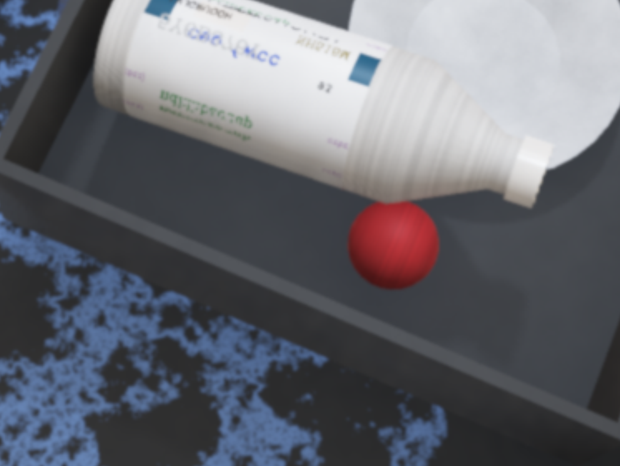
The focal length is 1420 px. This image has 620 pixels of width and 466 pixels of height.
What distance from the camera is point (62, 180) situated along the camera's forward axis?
0.691 m

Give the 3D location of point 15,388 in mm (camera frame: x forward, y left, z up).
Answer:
(663, 138, -73)

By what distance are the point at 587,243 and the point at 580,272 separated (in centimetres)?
1.5

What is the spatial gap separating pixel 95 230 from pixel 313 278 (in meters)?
0.113

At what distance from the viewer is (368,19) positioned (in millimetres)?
713

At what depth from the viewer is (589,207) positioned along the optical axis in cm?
71.3

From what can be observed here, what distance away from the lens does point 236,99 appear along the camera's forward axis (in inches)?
25.07

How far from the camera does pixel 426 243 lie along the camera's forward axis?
2.162ft

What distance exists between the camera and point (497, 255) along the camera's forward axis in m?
0.701

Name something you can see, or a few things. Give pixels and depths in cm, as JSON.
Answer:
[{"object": "ball", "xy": [393, 245], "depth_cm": 65.4}, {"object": "bottle", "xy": [303, 95], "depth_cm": 63.0}, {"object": "plate", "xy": [506, 24], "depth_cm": 73.4}]

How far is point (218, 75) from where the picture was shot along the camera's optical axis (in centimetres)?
63.6

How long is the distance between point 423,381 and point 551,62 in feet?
0.614

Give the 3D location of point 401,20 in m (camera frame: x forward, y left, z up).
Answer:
(0.725, -0.046, 0.107)

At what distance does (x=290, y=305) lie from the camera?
621 mm
